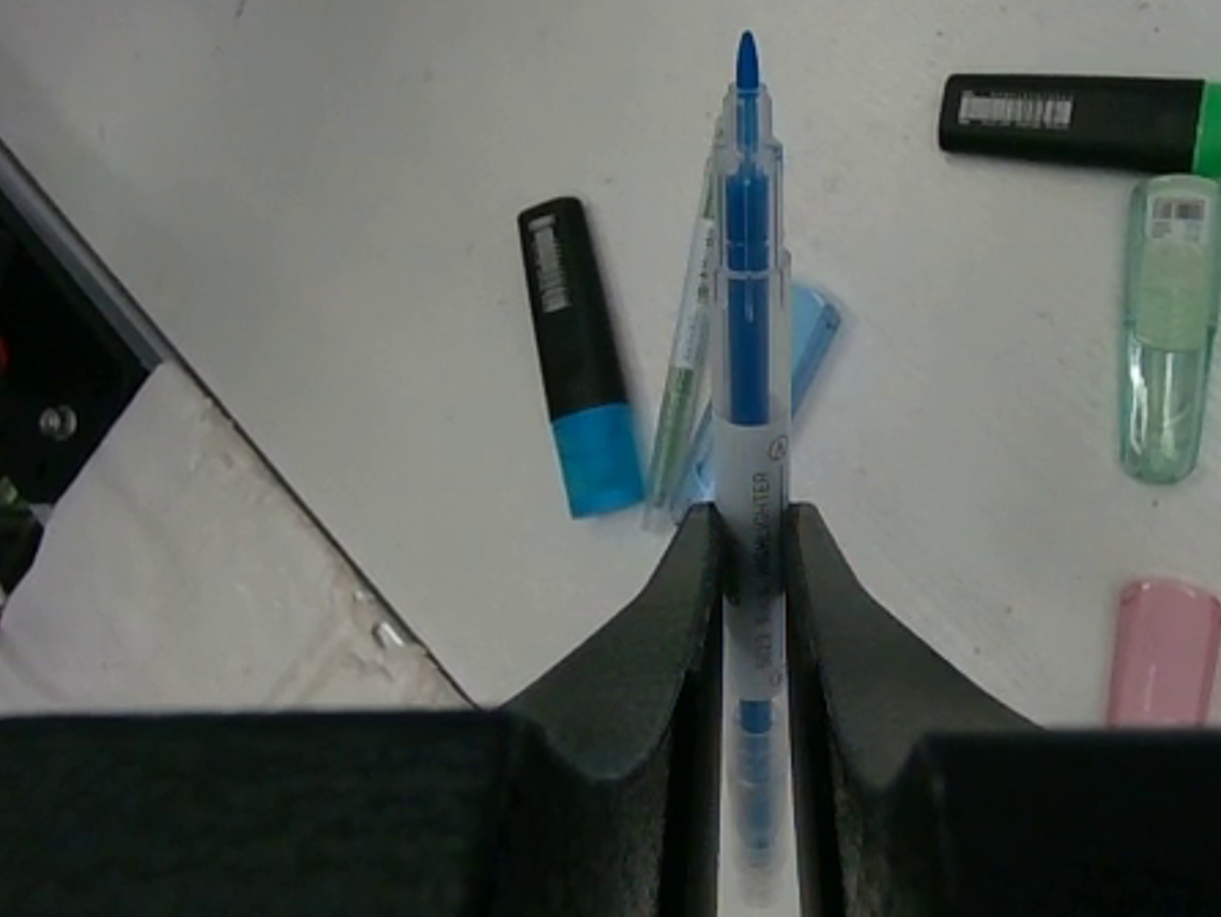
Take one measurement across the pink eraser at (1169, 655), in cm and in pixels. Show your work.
True size ≈ 2.7 cm
Opposite edges: (1114, 649), (1217, 661)
Size in the image = √((1217 - 1114)² + (661 - 649)²) = 104 px
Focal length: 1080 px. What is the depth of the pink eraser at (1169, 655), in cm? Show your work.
Depth = focal length × true size / size in the image = 1080 × 2.7 / 104 = 28.0 cm
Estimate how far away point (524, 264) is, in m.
0.362
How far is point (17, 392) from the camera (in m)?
0.422
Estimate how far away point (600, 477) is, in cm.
34.1
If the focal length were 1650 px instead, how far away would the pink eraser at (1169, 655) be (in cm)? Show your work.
Depth = focal length × true size / size in the image = 1650 × 2.7 / 104 = 42.8 cm
